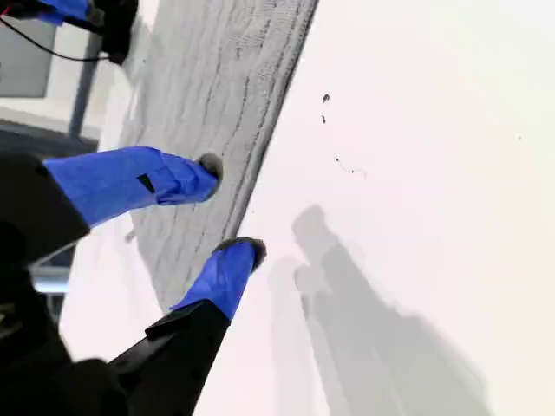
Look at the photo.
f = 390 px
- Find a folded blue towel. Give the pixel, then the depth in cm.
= Not visible
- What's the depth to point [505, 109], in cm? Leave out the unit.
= 9.4
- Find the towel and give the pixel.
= [208, 104]
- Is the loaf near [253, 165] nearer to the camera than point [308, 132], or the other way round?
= Not in this picture
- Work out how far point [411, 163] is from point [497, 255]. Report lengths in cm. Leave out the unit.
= 3.6
